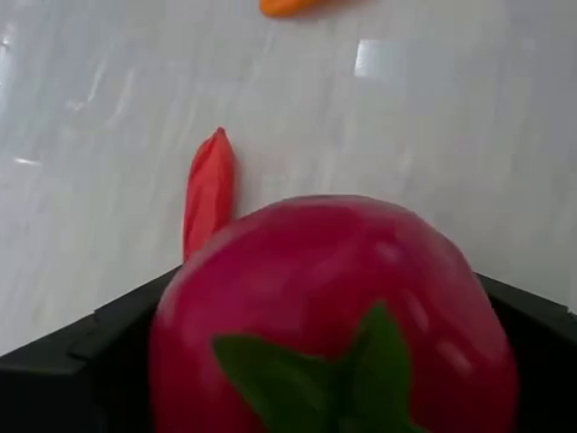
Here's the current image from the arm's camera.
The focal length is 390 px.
(1) Does the point at (510, 262) lie beyond 5 centimetres of the camera? (Y/N)
Solution: Y
(2) In this picture, how far from the camera is the point at (27, 63) in centimetres?
Solution: approx. 15.5 centimetres
(3) I'm trying to tell which is farther from the camera, the point at (61, 84) or the point at (515, 58).
Solution: the point at (61, 84)
(4) how far is the point at (515, 58) from the point at (510, 262) in real life
Answer in centimetres.
Solution: approx. 6.2 centimetres
(5) From the camera, how far is the point at (40, 328) in centimetres?
Solution: approx. 13.5 centimetres
(6) What distance is the point at (161, 125) from the camera at in centimetres?
Solution: approx. 13.9 centimetres
(7) Compute the depth of the point at (140, 176) in camera coordinates. Answer in centimetres.
Solution: approx. 13.7 centimetres
